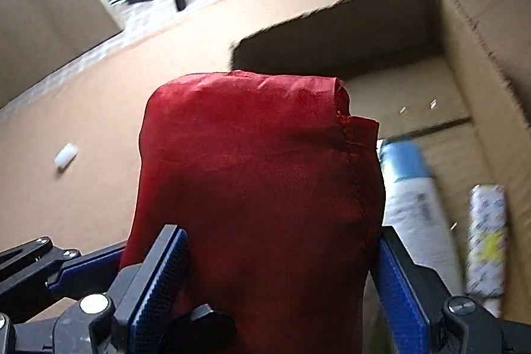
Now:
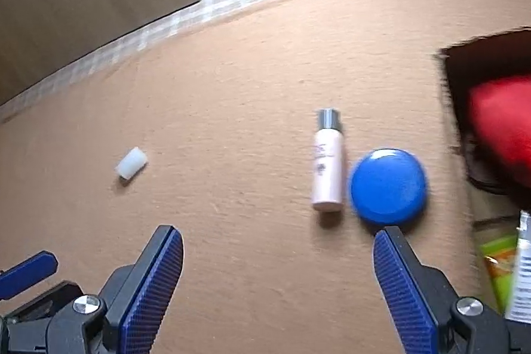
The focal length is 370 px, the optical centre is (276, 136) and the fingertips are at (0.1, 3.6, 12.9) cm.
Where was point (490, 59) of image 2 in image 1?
[288, 48]
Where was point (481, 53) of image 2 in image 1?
[274, 43]
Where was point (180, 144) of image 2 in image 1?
[99, 139]
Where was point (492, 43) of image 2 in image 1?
[279, 33]
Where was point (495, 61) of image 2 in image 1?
[297, 48]
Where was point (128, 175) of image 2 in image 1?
[63, 164]
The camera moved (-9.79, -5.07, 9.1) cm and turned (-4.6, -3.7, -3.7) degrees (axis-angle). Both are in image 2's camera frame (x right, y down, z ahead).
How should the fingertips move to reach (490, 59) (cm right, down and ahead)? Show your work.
Match in image 1: (288, 48)
Lens distortion: too large to triangulate
Depth by eye ≈ 19.1 cm
Right of the camera ≈ 12.8 cm
Down from the camera ≈ -4.6 cm
From the fingertips = (right, down, depth) - fingertips = (12.8, -4.6, 19.1) - (0.1, 3.6, 12.9) = (12.7, -8.2, 6.2) cm
If I closed now, would that point be between the fingertips? no
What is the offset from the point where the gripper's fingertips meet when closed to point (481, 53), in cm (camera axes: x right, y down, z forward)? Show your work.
Match in image 1: (274, 43)
Lens distortion: too large to triangulate
Depth by eye ≈ 18.9 cm
Right of the camera ≈ 12.1 cm
Down from the camera ≈ -4.9 cm
From the fingertips = (right, down, depth) - fingertips = (12.1, -4.9, 18.9) - (0.1, 3.6, 12.9) = (12.0, -8.5, 6.0) cm
If I closed now, would that point be between the fingertips? no
